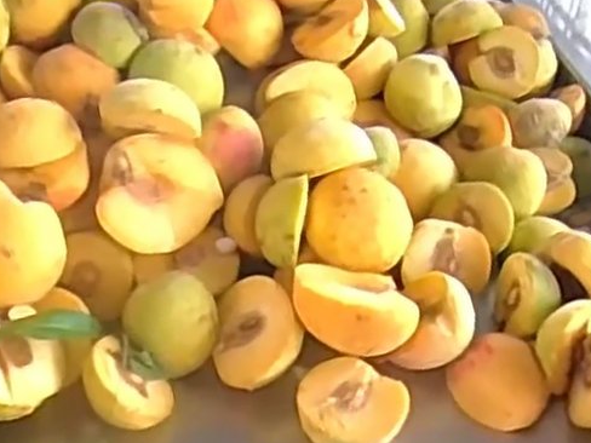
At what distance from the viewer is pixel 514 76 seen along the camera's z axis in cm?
76.7

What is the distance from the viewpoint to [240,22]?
68.9 centimetres

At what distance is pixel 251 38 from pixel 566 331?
32.8 cm

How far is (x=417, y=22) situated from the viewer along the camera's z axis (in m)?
0.78

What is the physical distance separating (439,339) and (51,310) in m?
0.24

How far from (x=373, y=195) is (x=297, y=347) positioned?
0.394 feet

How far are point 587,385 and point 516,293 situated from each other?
7.9cm

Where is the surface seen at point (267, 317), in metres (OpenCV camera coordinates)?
(-0.018, 0.061, 0.554)

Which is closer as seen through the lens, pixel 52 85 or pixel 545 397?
pixel 545 397

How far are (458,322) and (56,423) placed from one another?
26.7cm

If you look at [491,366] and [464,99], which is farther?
[464,99]

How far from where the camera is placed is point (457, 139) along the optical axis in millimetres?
748

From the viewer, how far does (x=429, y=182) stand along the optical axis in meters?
0.68

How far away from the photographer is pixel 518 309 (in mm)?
585

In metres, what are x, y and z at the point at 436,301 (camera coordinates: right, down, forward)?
(0.090, 0.051, 0.557)

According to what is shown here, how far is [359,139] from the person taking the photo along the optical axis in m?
0.64

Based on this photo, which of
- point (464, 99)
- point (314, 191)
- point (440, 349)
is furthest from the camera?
point (464, 99)

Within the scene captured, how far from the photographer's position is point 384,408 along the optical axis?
52.3 centimetres

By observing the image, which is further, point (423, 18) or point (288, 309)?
point (423, 18)

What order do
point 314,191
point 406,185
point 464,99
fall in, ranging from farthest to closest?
point 464,99, point 406,185, point 314,191

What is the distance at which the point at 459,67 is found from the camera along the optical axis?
0.79 m

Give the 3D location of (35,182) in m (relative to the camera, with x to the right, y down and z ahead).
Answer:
(-0.168, -0.026, 0.564)

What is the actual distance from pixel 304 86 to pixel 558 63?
26.1 centimetres
